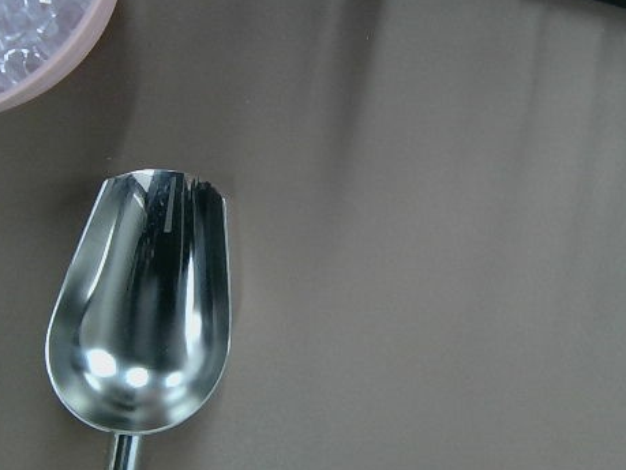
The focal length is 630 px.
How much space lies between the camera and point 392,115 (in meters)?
0.39

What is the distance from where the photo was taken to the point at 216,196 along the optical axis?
36.6cm

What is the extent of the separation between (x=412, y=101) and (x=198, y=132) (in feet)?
0.43

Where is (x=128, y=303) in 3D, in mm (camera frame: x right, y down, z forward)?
(-102, 38, 354)

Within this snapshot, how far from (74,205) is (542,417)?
31.6cm

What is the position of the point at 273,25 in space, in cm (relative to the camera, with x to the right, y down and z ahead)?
(-2.4, -12.7, 38.1)

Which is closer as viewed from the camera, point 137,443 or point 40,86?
point 40,86

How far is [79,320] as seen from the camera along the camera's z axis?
0.35 metres

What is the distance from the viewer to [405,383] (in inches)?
15.41

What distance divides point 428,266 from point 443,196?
44mm

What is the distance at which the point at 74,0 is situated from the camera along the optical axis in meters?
0.32

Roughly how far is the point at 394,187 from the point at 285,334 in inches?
4.43

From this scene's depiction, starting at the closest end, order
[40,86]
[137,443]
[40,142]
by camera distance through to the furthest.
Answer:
1. [40,86]
2. [137,443]
3. [40,142]

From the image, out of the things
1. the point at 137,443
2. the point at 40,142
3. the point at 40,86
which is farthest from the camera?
the point at 40,142

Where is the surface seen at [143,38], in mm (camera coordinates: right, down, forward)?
(-101, -118, 378)

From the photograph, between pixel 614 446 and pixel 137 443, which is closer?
pixel 137 443

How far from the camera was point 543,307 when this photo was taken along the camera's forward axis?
39.3 centimetres

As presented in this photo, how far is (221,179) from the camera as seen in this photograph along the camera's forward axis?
383 millimetres

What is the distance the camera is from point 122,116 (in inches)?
14.94

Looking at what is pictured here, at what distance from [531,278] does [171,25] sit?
0.27 m

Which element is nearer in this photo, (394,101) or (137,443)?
(137,443)

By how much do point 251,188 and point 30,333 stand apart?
15.7 centimetres

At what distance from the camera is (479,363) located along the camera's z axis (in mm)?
393
